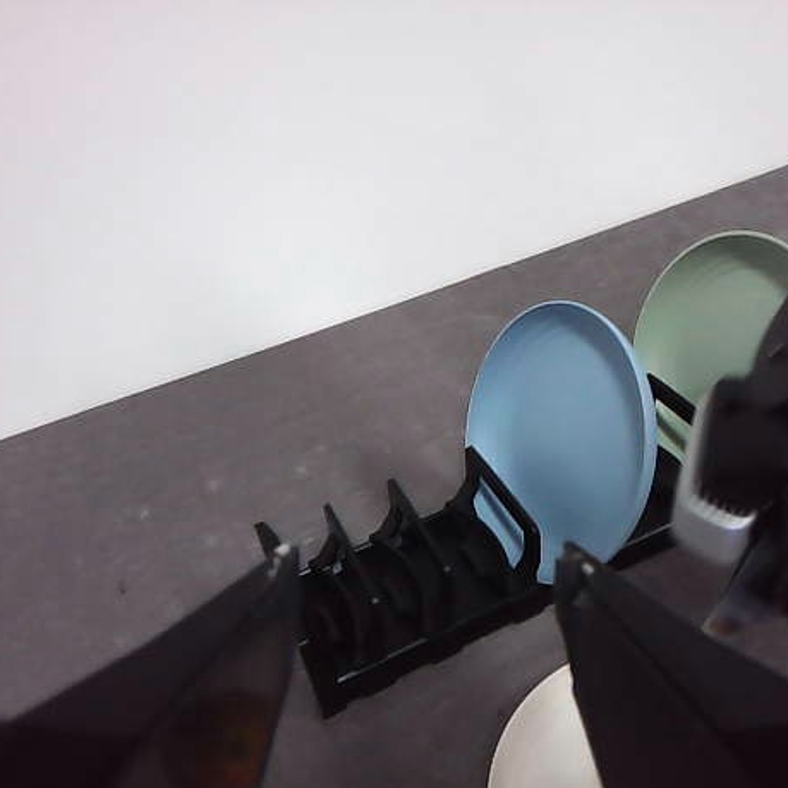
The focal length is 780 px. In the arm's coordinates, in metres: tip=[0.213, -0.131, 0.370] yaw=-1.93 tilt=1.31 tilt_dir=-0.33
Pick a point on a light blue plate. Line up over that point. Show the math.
Light blue plate: pixel (562, 411)
Going straight down, the gripper lands: below the picture
Error right in the picture ≈ 0.068 m
Error up in the picture ≈ 0.371 m
Picture right, in the arm's axes = (cos(yaw), sin(yaw)) = (cos(-1.93), sin(-1.93)) = (-0.352, -0.936)
Picture up, in the arm's axes = (-sin(yaw), cos(yaw)) = (0.936, -0.352)
Move = error right × picture right + error up × picture up = 0.068 × (-0.352, -0.936) + 0.371 × (0.936, -0.352) = (0.323, -0.194) m
New position = tip + move = (0.213, -0.131) + (0.323, -0.194) = (0.536, -0.325) m
Length of the move = √(0.323² + (-0.194)²) = 0.377 m
Already lined up (within 0.02 m)? 0.377 ≥ 0.02, so no
